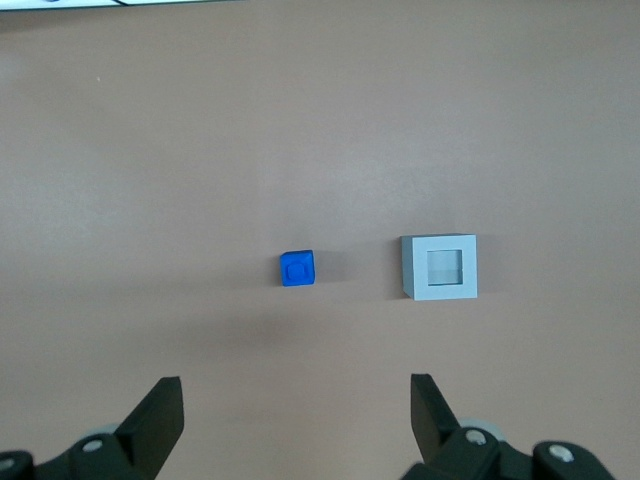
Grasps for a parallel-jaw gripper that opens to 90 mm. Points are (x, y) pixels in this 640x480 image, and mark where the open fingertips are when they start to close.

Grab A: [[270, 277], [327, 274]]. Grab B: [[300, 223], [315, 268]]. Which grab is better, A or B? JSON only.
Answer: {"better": "A", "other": "finger_hits_object"}

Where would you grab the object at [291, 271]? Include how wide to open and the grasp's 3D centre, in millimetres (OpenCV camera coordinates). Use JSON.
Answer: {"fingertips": [[276, 270], [319, 266]], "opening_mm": 64, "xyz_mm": [-40, 41, 573]}

